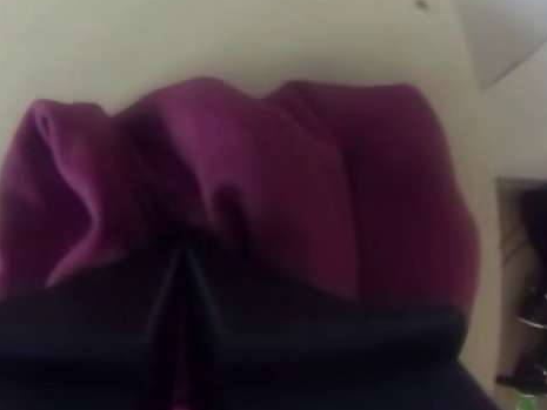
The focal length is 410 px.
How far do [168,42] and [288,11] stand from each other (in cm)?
4.3

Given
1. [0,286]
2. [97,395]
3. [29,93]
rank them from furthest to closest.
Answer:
[29,93] > [0,286] > [97,395]

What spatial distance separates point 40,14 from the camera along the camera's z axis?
0.107 meters

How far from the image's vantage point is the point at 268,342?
0.133ft

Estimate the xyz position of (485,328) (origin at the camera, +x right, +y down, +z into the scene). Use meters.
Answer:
(0.076, 0.045, 0.125)

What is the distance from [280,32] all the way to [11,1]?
9.6cm

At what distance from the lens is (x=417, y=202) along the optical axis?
0.368 feet

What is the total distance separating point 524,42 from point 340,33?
1.363 feet

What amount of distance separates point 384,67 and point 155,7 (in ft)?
0.263

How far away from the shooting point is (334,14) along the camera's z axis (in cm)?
13.0

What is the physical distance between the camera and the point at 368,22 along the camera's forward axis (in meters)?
0.133

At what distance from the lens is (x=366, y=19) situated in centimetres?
13.3

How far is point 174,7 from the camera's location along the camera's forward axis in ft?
0.386

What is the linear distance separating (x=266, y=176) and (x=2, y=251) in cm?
6.6

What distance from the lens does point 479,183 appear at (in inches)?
5.21

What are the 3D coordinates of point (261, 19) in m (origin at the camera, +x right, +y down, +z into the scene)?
(-0.002, -0.061, 0.123)

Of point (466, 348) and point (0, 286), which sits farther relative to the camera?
point (466, 348)

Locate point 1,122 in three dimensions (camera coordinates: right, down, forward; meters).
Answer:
(-0.081, -0.023, 0.100)

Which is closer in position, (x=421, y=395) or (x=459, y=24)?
(x=421, y=395)

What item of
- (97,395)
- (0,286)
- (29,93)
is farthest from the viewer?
(29,93)

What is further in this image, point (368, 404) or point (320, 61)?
point (320, 61)

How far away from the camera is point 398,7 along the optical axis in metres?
0.138
